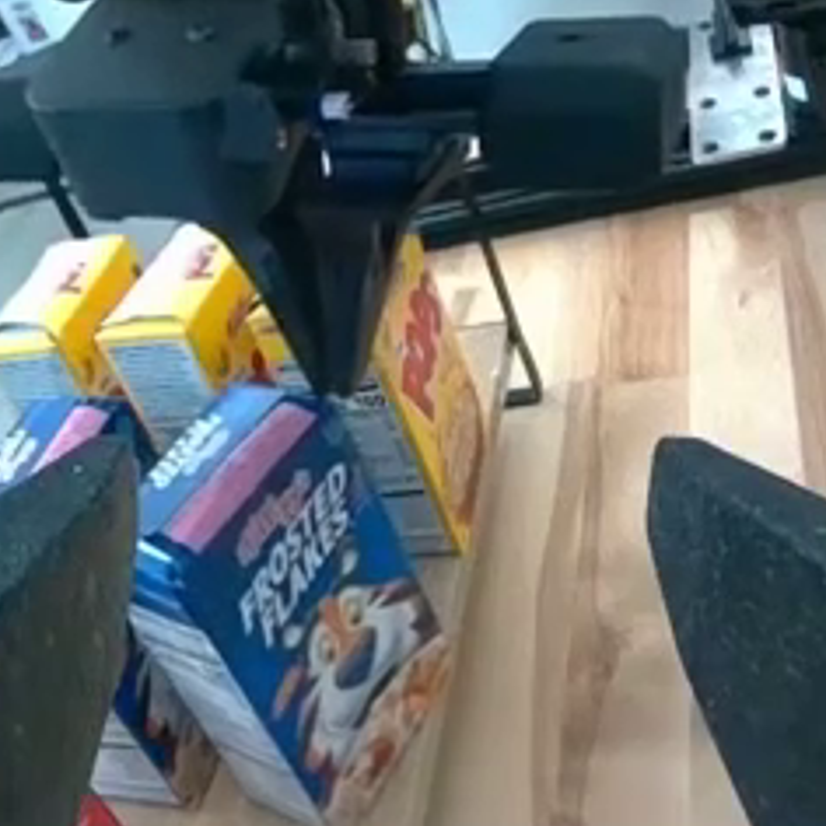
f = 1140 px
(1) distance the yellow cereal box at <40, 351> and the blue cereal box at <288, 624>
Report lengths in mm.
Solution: 159 mm
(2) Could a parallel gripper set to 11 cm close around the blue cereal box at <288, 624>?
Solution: Yes
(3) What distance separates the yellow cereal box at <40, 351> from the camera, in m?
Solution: 0.427 m
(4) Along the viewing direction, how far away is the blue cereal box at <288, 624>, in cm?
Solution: 32.0 cm
